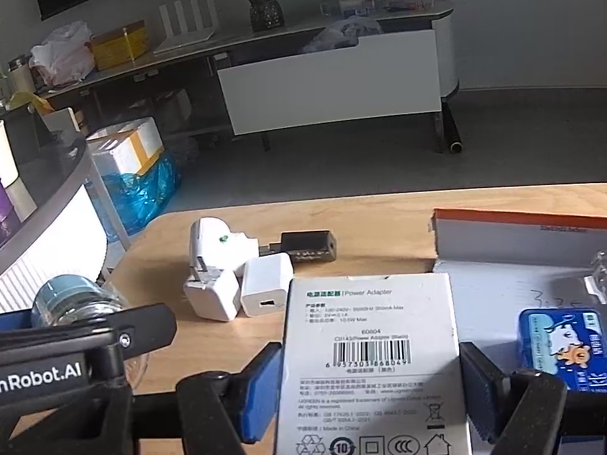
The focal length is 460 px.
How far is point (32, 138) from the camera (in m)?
0.679
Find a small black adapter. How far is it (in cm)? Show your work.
Location: (309, 246)
Opposite edges: (261, 248), (336, 245)
Apparent size = sqrt((336 - 261)^2 + (248 - 245)^2) = 75 px
Real size: about 7.1 cm
Depth = focal length * real size / apparent size = 460 * 7.1 / 75 = 43.5 cm
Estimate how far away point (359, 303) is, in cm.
13.1
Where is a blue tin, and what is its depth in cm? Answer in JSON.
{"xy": [564, 348], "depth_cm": 26.3}
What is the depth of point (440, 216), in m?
0.383
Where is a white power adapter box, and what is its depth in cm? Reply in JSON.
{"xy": [373, 373], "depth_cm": 11.5}
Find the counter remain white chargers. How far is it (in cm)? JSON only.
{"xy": [229, 280], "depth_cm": 36.8}
